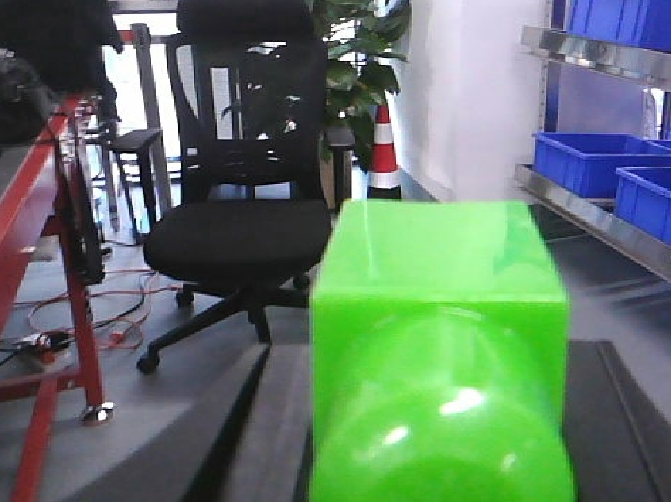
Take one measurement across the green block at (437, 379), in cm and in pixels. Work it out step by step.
True size ≈ 3.0 cm
Edge pixels: (313, 379), (565, 379)
Size in the image = 565 − 313 = 252 px
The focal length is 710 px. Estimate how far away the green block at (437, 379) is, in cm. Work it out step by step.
Depth = focal length × true size ÷ size in the image = 710 × 3.0 ÷ 252 = 8.5 cm
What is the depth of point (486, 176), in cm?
271.0
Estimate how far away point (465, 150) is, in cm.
265.5
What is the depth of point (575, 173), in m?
2.32
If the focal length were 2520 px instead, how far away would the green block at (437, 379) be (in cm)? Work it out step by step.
Depth = focal length × true size ÷ size in the image = 2520 × 3.0 ÷ 252 = 30.0 cm
